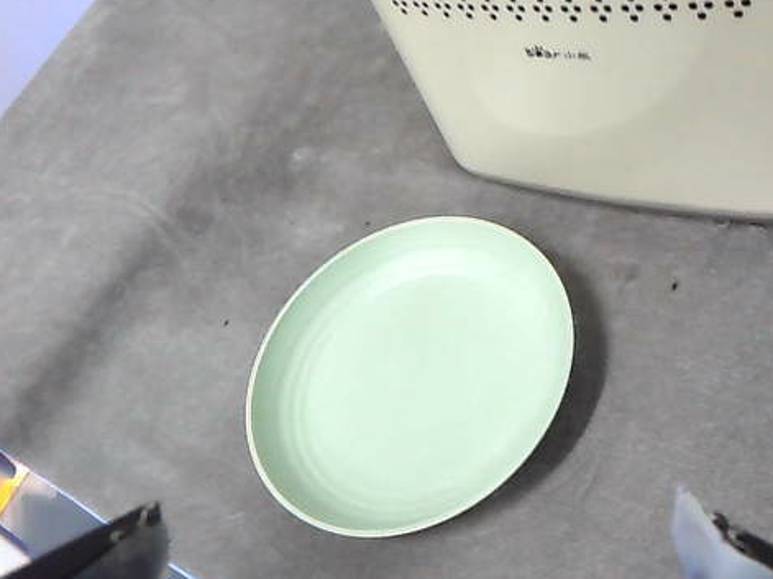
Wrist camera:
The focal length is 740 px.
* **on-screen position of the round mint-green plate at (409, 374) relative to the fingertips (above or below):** Above
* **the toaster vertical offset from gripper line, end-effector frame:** Up 6.8 cm
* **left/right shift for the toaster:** Right 12.4 cm
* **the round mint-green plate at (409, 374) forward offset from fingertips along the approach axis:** 28.3 cm
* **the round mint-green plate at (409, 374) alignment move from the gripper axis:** Left 1.0 cm / down 7.9 cm
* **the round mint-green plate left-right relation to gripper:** Left
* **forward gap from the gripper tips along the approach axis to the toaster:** 21.9 cm
